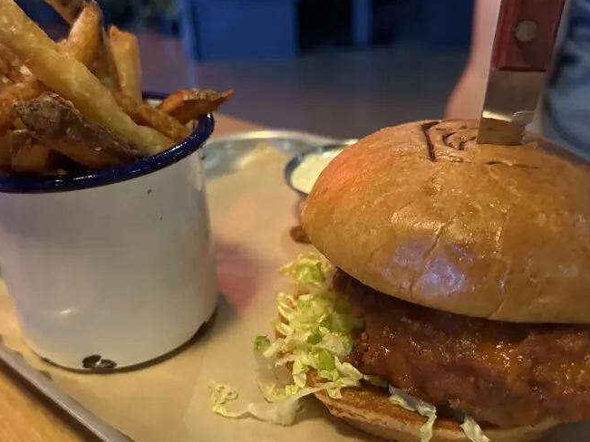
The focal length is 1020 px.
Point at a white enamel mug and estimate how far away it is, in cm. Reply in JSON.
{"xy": [102, 254], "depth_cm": 35.9}
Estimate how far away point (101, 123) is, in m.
0.34
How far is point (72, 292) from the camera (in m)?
0.37
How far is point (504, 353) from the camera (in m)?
0.34
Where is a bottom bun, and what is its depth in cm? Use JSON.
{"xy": [410, 424], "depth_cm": 34.4}
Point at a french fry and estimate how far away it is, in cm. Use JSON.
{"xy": [43, 55], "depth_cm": 32.6}
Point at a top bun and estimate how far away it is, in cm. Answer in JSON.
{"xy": [477, 226], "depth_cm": 33.0}
